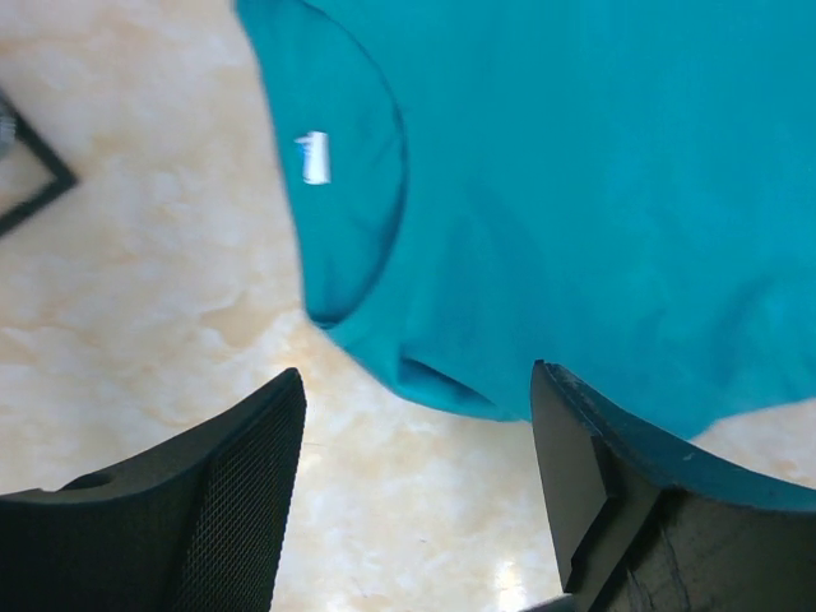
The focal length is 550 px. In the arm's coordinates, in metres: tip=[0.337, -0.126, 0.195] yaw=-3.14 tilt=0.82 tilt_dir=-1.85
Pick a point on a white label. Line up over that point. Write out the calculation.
White label: pixel (313, 143)
Where the gripper would land: (338, 312)
Offset right in the image ≈ -0.013 m
Offset up in the image ≈ 0.093 m
Image right, in the arm's axes = (cos(yaw), sin(yaw)) = (cos(-3.14), sin(-3.14)) = (-1.000, -0.002)
Image up, in the arm's axes = (-sin(yaw), cos(yaw)) = (0.002, -1.000)
Move = offset right × image right + offset up × image up = -0.013 × (-1.000, -0.002) + 0.093 × (0.002, -1.000) = (0.013, -0.093) m
Target = tip + move = (0.337, -0.126) + (0.013, -0.093) = (0.350, -0.219) m
Distance to move = √(0.013² + (-0.093)²) = 0.094 m
Already lined up (within 0.02 m)? 0.094 ≥ 0.02, so no
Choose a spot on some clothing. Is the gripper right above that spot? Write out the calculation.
Clothing: pixel (635, 198)
Where the gripper would land: (338, 312)
Offset right in the image ≈ 0.199 m
Offset up in the image ≈ 0.072 m
Image right, in the arm's axes = (cos(yaw), sin(yaw)) = (cos(-3.14), sin(-3.14)) = (-1.000, -0.002)
Image up, in the arm's axes = (-sin(yaw), cos(yaw)) = (0.002, -1.000)
Move = offset right × image right + offset up × image up = 0.199 × (-1.000, -0.002) + 0.072 × (0.002, -1.000) = (-0.199, -0.072) m
Target = tip + move = (0.337, -0.126) + (-0.199, -0.072) = (0.138, -0.198) m
Distance to move = √((-0.199)² + (-0.072)²) = 0.212 m
Lined up (within 0.02 m)? 0.212 ≥ 0.02, so no
